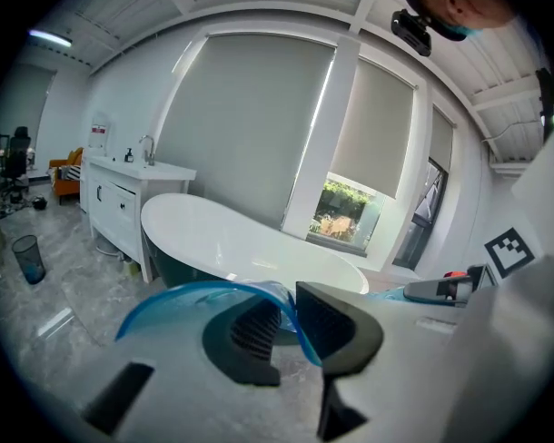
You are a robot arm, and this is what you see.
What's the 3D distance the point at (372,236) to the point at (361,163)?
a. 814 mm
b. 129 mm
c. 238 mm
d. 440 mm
a. 814 mm
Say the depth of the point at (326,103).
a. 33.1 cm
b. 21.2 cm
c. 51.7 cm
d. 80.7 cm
d. 80.7 cm
